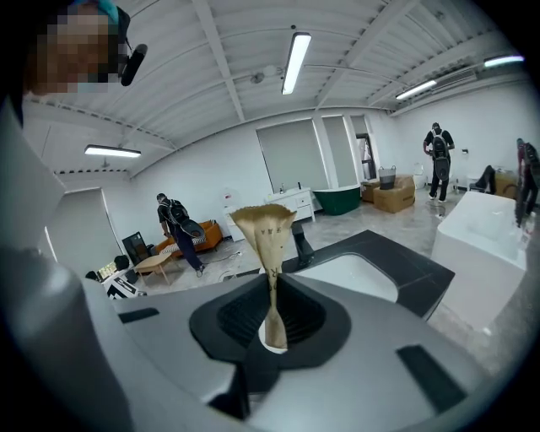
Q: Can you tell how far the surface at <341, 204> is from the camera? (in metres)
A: 2.752
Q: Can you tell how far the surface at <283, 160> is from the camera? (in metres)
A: 3.066
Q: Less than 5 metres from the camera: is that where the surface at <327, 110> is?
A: yep
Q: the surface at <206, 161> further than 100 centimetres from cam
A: yep
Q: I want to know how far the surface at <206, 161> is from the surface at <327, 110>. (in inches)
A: 138.8
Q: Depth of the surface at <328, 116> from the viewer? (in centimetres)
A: 284.3
